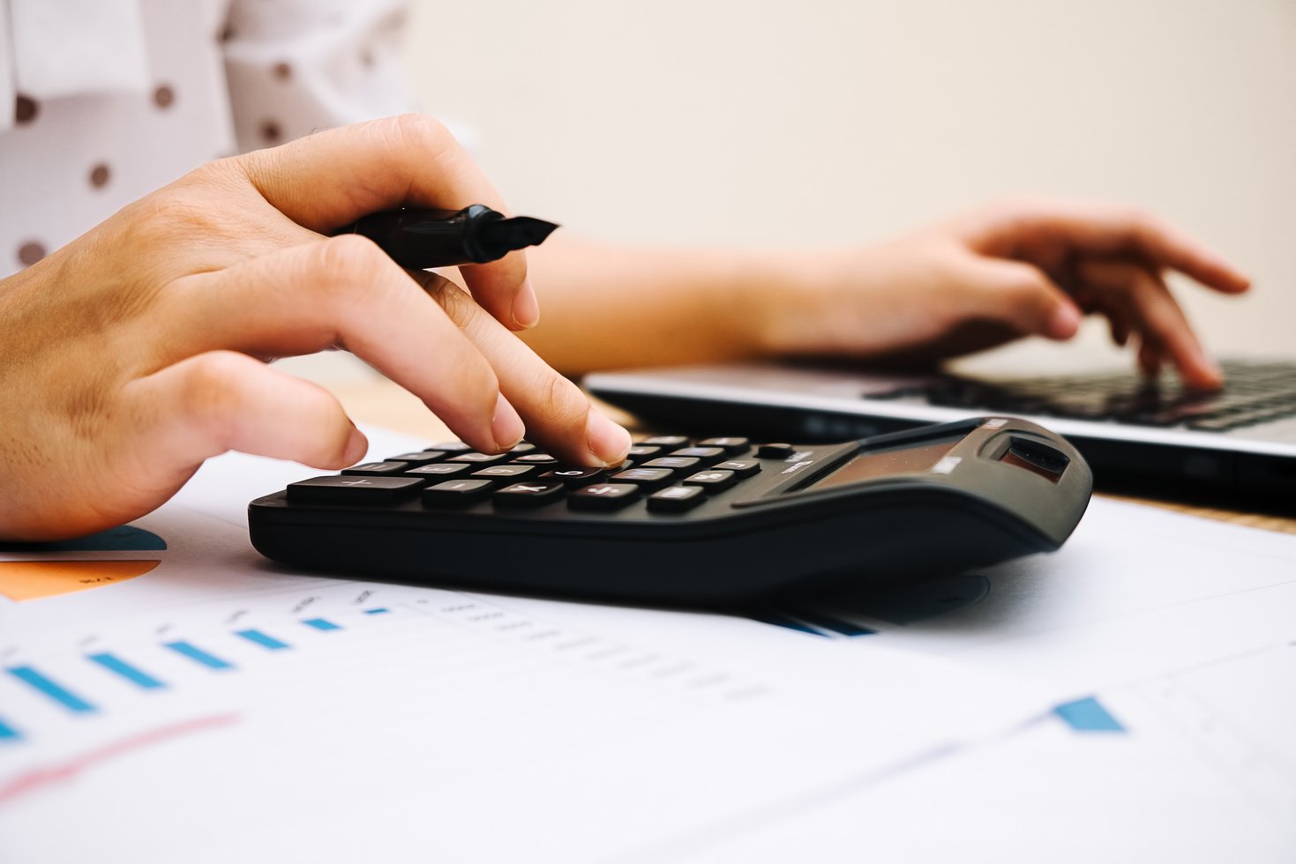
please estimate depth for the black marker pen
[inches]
10.1in
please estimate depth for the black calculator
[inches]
9.1in
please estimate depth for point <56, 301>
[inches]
10.4in
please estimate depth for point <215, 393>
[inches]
9.1in
